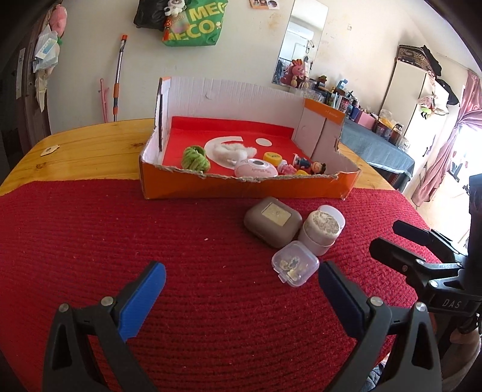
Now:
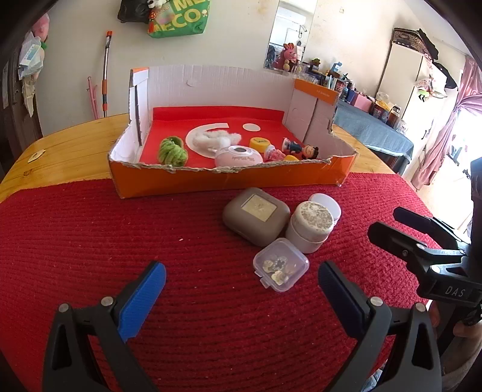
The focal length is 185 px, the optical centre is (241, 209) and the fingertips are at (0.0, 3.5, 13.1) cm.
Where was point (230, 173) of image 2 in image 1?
[253, 183]
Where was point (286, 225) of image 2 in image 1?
[298, 231]
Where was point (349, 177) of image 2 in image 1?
[352, 192]
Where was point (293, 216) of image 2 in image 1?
[305, 223]
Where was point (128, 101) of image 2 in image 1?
[155, 107]
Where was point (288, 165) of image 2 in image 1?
[302, 178]
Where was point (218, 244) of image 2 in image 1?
[240, 244]
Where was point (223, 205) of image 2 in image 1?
[244, 211]
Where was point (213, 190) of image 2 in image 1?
[233, 197]
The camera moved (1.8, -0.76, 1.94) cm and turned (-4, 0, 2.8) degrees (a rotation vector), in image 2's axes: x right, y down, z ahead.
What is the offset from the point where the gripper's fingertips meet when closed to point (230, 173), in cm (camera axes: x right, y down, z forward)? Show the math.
Match in image 1: (253, 183)
Lens distortion: small
Corrected for the turn = (253, 183) rotated by (4, 0, -2.8) degrees = (252, 169)
Disparity in x = 252 - 230 = 22 px
Pixels from centre = 252 - 241 = 11 px
Depth = (focal length * move right - pixels from centre * move ahead) / disparity = (185 * 1.8 - 11 * 1.94) / 22 = (333 - 21.34) / 22 = 311.66 / 22 = 14.2 cm
Right of the camera = (x - centre x) * depth / focal length = (230 - 241) * 14.2 / 185 = -0.8 cm
Down from the camera = (y - centre y) * depth / focal length = (173 - 209) * 14.2 / 185 = -2.8 cm
Offset = (right, down, depth) - fingertips = (-0.8, -2.8, 14.2) - (0.0, 3.5, 13.1) = (-0.8, -6.3, 1.1) cm
Is that point where the fingertips would close? no
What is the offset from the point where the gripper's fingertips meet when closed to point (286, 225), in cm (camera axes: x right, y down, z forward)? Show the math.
Match in image 1: (298, 231)
Lens distortion: too large to triangulate
Estimated depth: about 15.4 cm
Right of the camera = (x - centre x) * depth / focal length = (286 - 241) * 15.4 / 185 = 3.7 cm
Down from the camera = (y - centre y) * depth / focal length = (225 - 209) * 15.4 / 185 = 1.3 cm
Offset = (right, down, depth) - fingertips = (3.7, 1.3, 15.4) - (0.0, 3.5, 13.1) = (3.7, -2.2, 2.3) cm
Is that point where the fingertips would close? no
